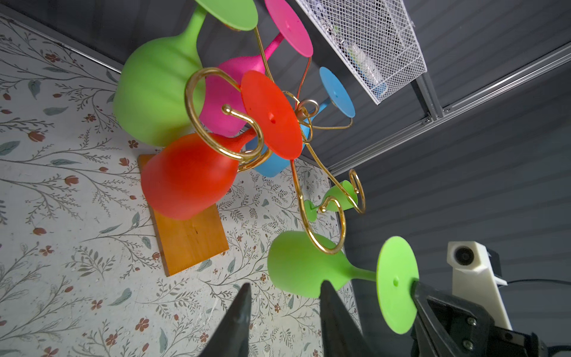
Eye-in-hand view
1. How far do you reckon the spot at pixel x=313, y=194 is from the spot at pixel x=97, y=195 (metres)?
0.608 m
2. Work out how far the spot at pixel x=148, y=255 is from the camera's viewpoint. Report lengths in metres.
0.337 m
3. What's the distance to the spot at pixel x=97, y=195 from the camera position (metres)?
0.319 m
4. Please tell me the depth of the spot at pixel x=405, y=312 as seen from the camera. Report lengths in metres.
0.175 m
5. Estimate the camera's range to the spot at pixel x=86, y=222. Report lengths in metres.
0.299 m
6. From this vantage point, how far off is the spot at pixel x=414, y=260 (metres)?
0.198 m
7. How distant is the spot at pixel x=471, y=338 from the spot at pixel x=86, y=222 (metres)?
0.487 m
